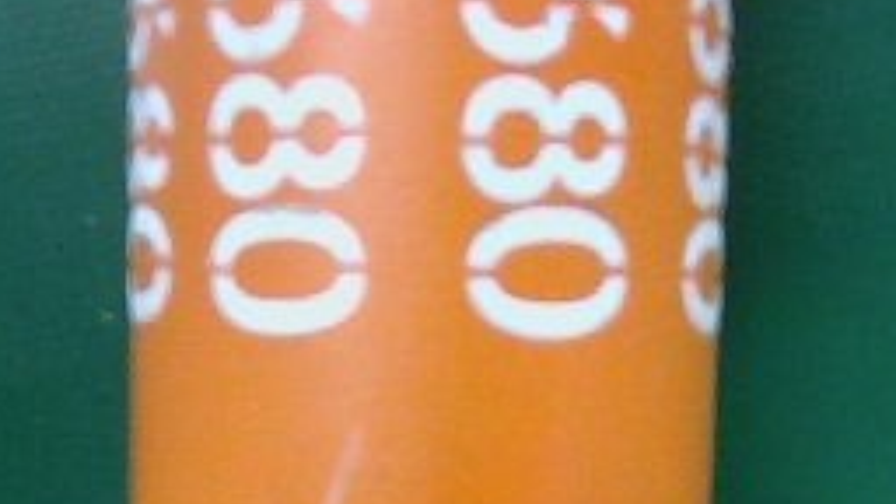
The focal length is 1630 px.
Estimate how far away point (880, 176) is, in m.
0.14
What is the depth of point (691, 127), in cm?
11.4
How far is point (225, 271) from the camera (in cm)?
11.1
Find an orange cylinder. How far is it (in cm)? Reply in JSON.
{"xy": [432, 36], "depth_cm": 10.6}
